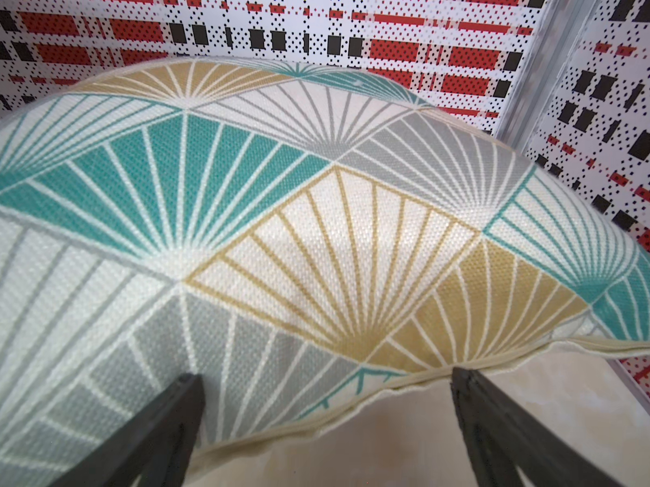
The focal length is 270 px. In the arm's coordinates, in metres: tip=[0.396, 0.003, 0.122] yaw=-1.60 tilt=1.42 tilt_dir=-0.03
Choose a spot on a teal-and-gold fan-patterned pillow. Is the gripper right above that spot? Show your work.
Teal-and-gold fan-patterned pillow: at (256, 225)
Spot straight below the gripper: (324, 425)
Error right in the picture ≈ -0.029 m
Error up in the picture ≈ 0.038 m
Picture right, in the arm's axes = (cos(yaw), sin(yaw)) = (cos(-1.60), sin(-1.60)) = (-0.029, -1.000)
Picture up, in the arm's axes = (-sin(yaw), cos(yaw)) = (1.000, -0.029)
Move = error right × picture right + error up × picture up = -0.029 × (-0.029, -1.000) + 0.038 × (1.000, -0.029) = (0.039, 0.028) m
Goal = tip + move = (0.396, 0.003) + (0.039, 0.028) = (0.435, 0.031) m
Length of the move = √(0.039² + 0.028²) = 0.048 m
Lined up (within 0.02 m)? 0.048 ≥ 0.02, so no
